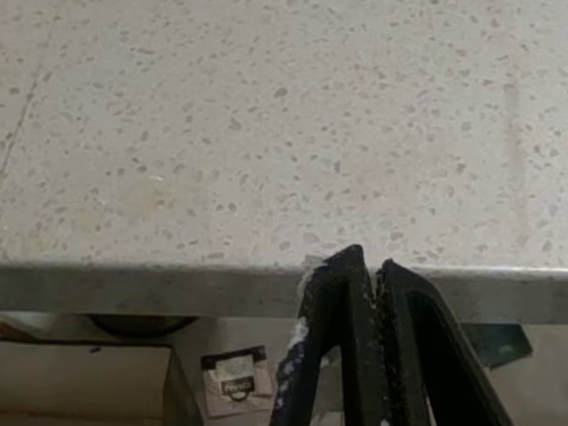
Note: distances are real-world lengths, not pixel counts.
Between the point at (x=109, y=129) and the point at (x=564, y=205), how far is it?

Approx. 17.2cm.

What distance separates the point at (x=94, y=100) from the camera?

Approx. 34.1cm.

What's the camera's distance to the point at (x=535, y=9)?

Approx. 35.1cm.

Compute the depth of the point at (x=262, y=55) in camera coordinates.

Approx. 34.8cm.

How much distance separates the camera from the point at (x=564, y=205)?

Approx. 30.3cm.

What's the as-the-crow-flies distance from the point at (x=262, y=55) to the point at (x=94, y=100)?

Approx. 6.9cm.

If I'm looking through this camera, how far away is the point at (x=427, y=133)?

Approx. 32.2cm.

Distance of the point at (x=109, y=129) from the lens?

Approx. 33.4cm.

